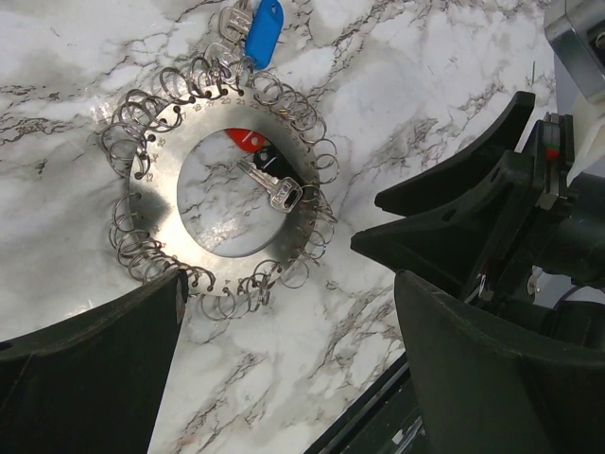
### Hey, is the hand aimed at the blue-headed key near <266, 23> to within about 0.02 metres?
nope

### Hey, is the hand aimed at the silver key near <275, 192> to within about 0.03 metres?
nope

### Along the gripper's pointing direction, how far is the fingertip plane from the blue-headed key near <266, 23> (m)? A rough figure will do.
about 0.18 metres

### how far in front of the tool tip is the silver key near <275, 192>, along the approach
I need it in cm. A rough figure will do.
about 11 centimetres

